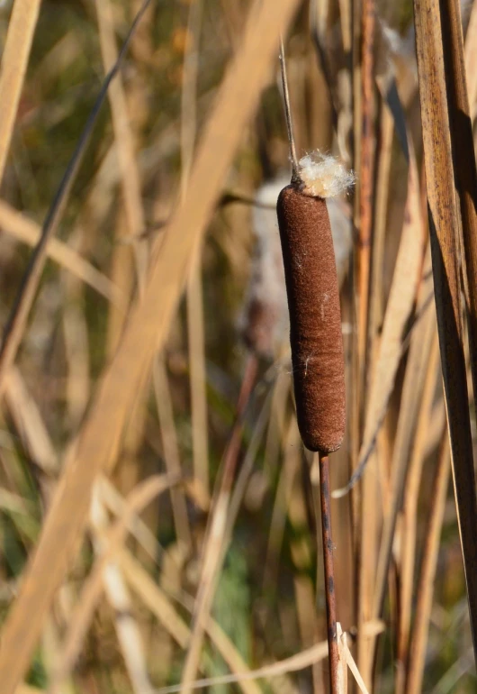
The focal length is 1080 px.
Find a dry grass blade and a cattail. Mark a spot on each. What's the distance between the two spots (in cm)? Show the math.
Dry grass blade: pixel (388, 378), depth ≈ 78.2 cm
Cattail: pixel (315, 299), depth ≈ 58.3 cm
Gap across the image ≈ 8.3 cm
Depth gap = 78.2 - 58.3 = 19.9 cm
Total distance = sqrt(gap across the image^2 + depth gap^2) = sqrt(8.3^2 + 19.9^2) = 21.6 cm
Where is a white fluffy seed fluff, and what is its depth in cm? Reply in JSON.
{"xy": [324, 175], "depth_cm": 57.2}
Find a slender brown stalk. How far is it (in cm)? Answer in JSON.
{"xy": [427, 572], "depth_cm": 83.2}
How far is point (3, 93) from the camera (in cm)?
63.9
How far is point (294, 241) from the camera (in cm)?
57.4
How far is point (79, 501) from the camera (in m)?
0.573
